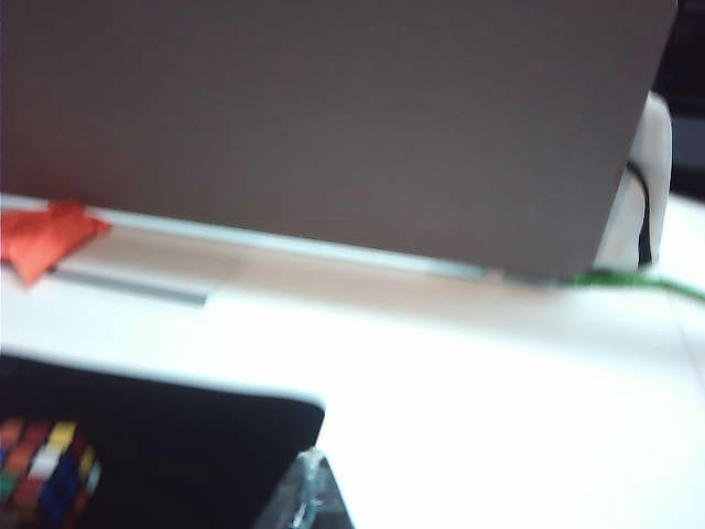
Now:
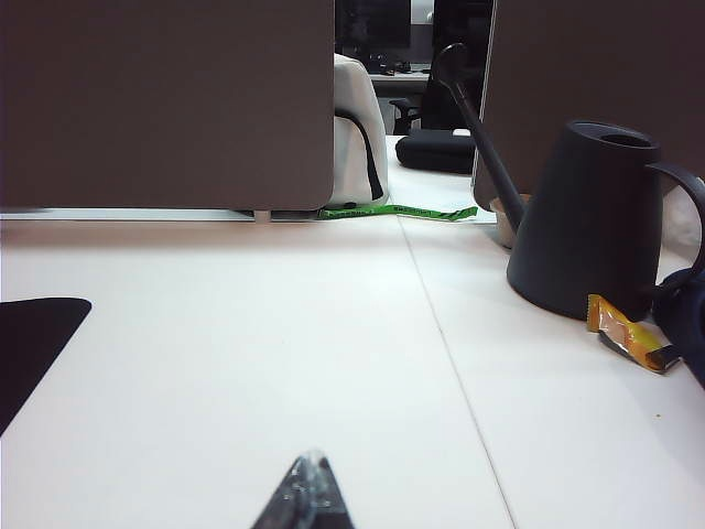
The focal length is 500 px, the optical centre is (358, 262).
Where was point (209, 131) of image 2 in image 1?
[456, 186]
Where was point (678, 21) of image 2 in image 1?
out of view
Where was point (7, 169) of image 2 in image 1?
[239, 196]
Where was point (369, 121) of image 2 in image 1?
[656, 176]
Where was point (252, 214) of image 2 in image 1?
[482, 273]
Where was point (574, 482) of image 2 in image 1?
out of view
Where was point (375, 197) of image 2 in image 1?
[640, 264]
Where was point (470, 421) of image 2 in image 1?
out of view
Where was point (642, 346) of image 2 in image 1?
out of view
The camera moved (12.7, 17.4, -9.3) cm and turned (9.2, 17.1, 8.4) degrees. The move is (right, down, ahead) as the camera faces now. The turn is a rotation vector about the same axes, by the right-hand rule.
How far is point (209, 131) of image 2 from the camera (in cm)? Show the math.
Match in image 1: (456, 186)
Lens distortion: small
Without the rotation = (456, 186) rotated by (-9.2, -17.1, -8.4) degrees = (299, 265)
Shift in y = 265 - 131 = 134 px
Pixels from centre = 265 - 262 = 3 px
Depth = (focal length · move down - pixels from centre · move ahead) / shift = (500 · 17.4 - 3 · (-9.3)) / 134 = (8700 - (-27.9)) / 134 = 8727.9 / 134 = 65.1 cm
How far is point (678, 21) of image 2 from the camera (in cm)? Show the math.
Match in image 1: out of view, so can't triangulate
Depth ≈ 61.2 cm
